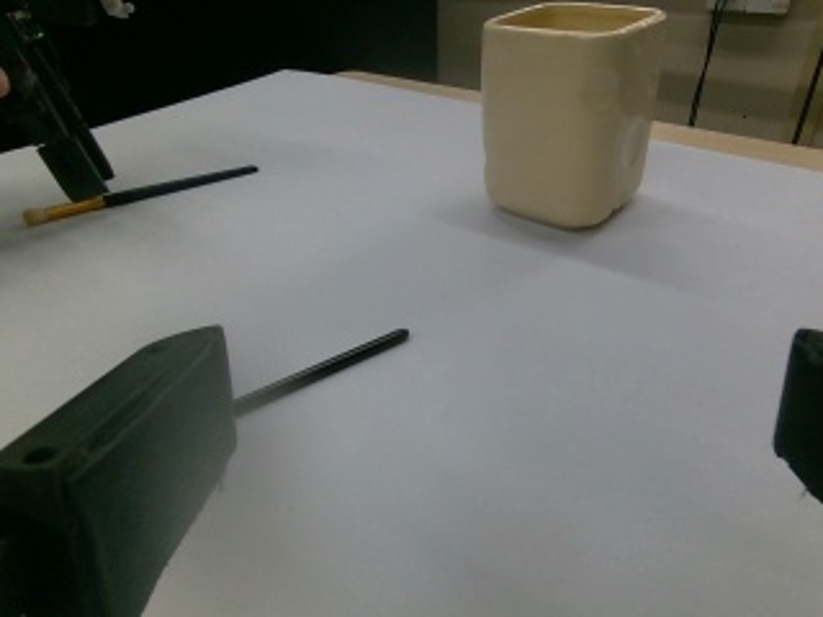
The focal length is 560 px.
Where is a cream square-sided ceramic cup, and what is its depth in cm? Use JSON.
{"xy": [567, 109], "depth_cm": 28.6}
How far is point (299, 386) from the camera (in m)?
0.238
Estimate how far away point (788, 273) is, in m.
0.288
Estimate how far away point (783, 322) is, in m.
0.257
